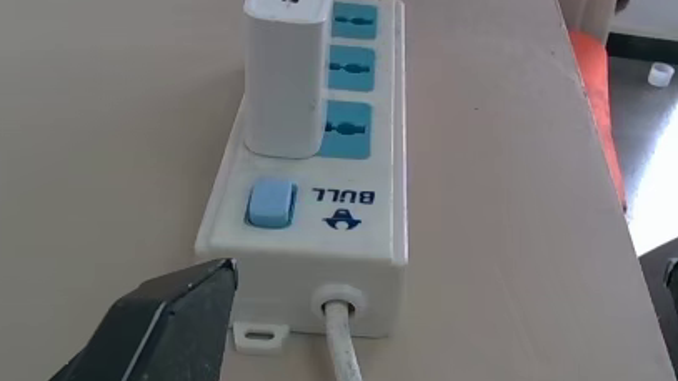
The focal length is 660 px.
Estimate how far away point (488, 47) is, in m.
0.344
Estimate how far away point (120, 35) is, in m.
0.316
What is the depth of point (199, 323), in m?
0.084
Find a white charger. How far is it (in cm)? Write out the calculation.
Position in the image: (285, 59)
Edges: (245, 59), (326, 64)
Apparent size = sqrt((326 - 245)^2 + (64 - 59)^2) = 81 px
Real size: about 2.3 cm
Depth = focal length * real size / apparent size = 660 * 2.3 / 81 = 18.7 cm
